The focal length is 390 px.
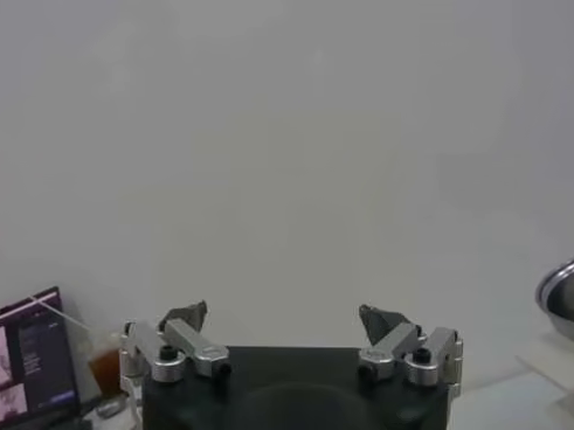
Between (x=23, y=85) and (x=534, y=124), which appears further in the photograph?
(x=23, y=85)

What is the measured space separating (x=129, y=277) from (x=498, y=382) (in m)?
0.719

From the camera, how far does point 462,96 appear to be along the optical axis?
665 mm

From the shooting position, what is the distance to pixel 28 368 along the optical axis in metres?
0.773

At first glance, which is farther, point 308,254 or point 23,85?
point 23,85

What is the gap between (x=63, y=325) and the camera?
780 mm

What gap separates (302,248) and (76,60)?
1.955 feet

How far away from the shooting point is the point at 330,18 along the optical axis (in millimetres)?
688

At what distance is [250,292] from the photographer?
74.3cm

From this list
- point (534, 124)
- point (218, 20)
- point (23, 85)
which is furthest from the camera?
point (23, 85)

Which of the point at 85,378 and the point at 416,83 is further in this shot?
the point at 85,378

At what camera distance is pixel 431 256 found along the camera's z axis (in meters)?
0.688

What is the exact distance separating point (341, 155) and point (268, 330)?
0.358 meters

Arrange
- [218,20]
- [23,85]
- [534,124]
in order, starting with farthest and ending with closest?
[23,85] → [218,20] → [534,124]

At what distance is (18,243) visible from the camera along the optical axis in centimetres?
81.8

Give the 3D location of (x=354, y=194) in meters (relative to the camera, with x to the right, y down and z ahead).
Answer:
(0.122, -0.037, 0.703)

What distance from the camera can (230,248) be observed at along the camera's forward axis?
744 mm

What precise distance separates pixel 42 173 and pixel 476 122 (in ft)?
2.816

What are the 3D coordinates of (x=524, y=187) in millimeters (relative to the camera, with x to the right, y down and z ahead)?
(397, -46, 658)

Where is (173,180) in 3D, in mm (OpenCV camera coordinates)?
(-225, -68, 754)

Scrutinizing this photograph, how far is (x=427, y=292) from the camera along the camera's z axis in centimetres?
69.3

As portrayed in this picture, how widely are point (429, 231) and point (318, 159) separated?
9.22 inches

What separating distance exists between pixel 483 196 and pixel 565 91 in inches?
8.18
